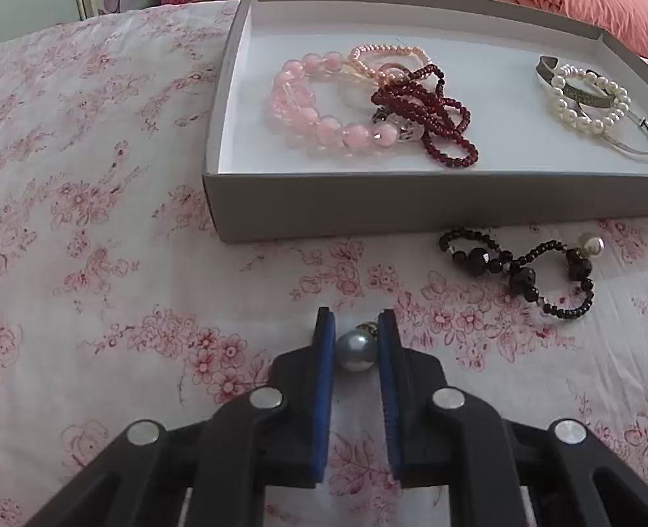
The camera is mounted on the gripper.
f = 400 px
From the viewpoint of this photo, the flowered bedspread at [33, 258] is fourteen centimetres away.
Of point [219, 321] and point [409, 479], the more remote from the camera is point [219, 321].
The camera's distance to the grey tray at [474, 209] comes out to fourteen centimetres.
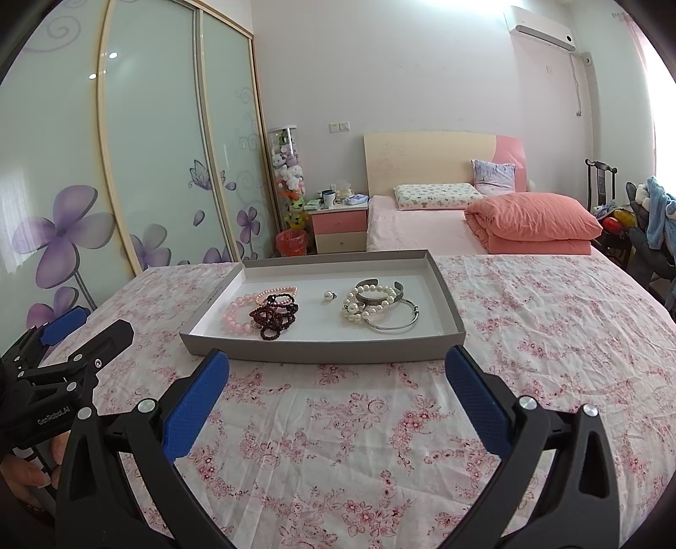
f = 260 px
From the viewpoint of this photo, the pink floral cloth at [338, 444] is eighteen centimetres away.
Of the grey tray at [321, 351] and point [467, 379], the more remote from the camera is the grey tray at [321, 351].
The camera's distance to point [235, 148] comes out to one hundred sixty-six centimetres.
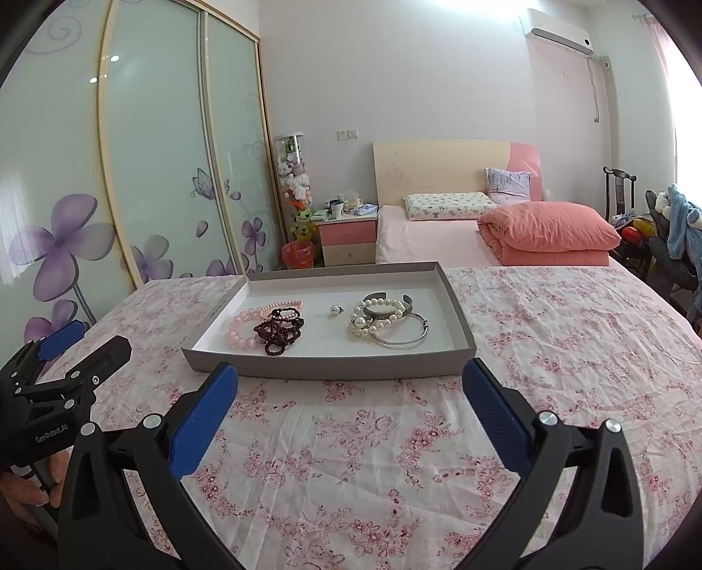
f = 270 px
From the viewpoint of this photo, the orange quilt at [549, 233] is ninety-three centimetres away.
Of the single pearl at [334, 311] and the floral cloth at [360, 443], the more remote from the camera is the single pearl.
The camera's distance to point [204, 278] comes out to fifty-five centimetres.
